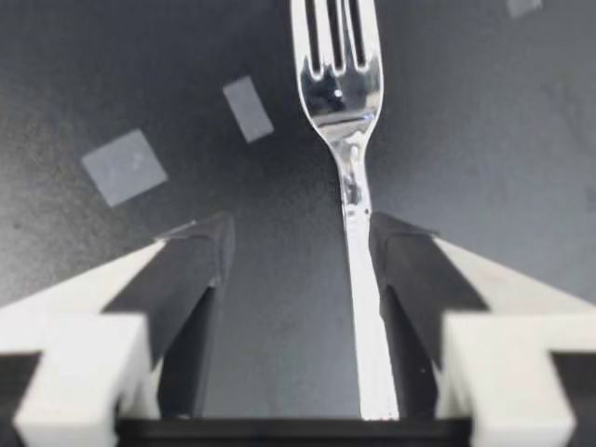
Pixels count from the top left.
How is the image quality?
Somewhat soft and low-resolution
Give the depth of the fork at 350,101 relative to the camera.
0.192 m
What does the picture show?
A shiny metal fork lies on a dark surface between the two fingers of a gripper.
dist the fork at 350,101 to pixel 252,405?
0.126 m
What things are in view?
A fork, a dark surface with pale grey patches, and black and white gripper fingers.
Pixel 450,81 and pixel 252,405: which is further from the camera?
pixel 252,405
